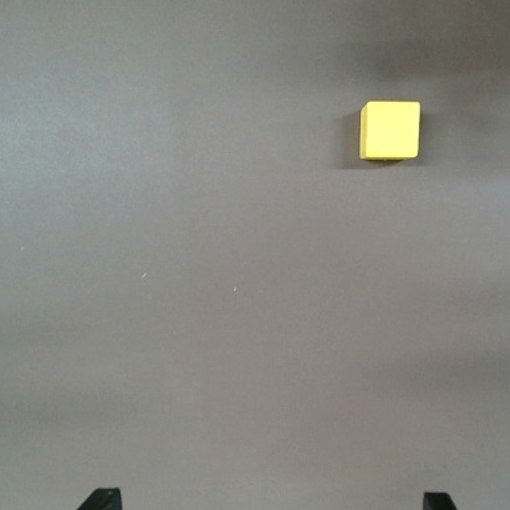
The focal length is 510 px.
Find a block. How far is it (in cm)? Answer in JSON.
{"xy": [389, 122], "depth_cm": 47.5}
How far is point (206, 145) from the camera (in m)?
0.525
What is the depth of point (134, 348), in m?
0.576
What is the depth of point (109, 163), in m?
0.526
